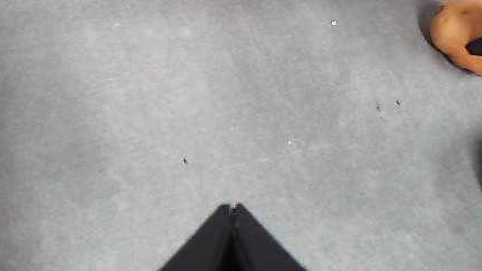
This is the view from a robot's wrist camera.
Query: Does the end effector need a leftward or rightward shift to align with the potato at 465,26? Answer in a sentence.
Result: In this image, the potato at 465,26 sits on the gripper's right.
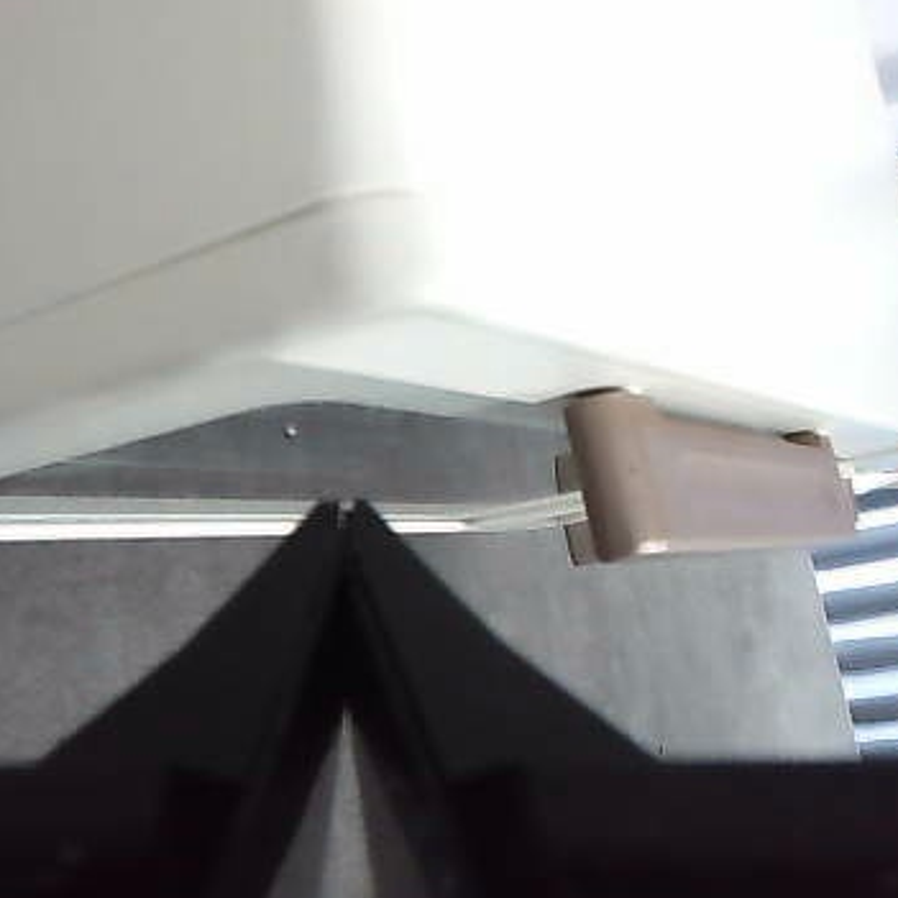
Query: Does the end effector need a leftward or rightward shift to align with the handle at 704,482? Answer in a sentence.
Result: In this image, the handle at 704,482 sits on the gripper's right.
